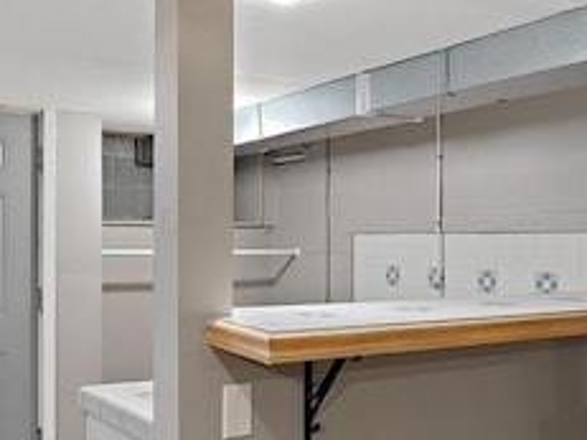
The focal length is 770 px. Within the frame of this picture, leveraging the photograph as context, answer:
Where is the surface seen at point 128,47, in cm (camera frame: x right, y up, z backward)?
(-60, 61, -272)

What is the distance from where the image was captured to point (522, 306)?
2223 mm

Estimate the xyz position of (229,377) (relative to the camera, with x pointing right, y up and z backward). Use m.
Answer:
(-0.15, -0.37, -1.78)

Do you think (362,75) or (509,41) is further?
(362,75)

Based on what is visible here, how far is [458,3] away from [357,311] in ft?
3.21

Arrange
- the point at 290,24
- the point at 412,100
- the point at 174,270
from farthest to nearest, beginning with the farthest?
the point at 412,100 → the point at 290,24 → the point at 174,270

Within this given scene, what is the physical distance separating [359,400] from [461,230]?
1.84 metres

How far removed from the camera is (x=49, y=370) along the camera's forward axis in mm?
3944

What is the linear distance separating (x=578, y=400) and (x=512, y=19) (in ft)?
4.08

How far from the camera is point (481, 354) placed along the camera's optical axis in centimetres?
229

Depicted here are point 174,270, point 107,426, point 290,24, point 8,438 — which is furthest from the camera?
point 8,438

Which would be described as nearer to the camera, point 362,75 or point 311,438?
point 311,438

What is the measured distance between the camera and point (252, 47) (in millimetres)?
2797

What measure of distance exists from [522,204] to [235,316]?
1.94 metres

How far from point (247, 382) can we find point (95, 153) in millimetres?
2591

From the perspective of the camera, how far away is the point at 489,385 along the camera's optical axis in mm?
2313

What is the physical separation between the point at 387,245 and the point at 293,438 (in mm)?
2325

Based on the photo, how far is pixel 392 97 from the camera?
3.12 metres

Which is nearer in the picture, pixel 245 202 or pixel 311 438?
pixel 311 438

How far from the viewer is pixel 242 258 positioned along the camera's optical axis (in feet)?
15.9

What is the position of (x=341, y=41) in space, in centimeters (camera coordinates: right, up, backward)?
(16, 62, -276)

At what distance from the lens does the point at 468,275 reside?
368 centimetres

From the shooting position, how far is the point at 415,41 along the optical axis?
280cm
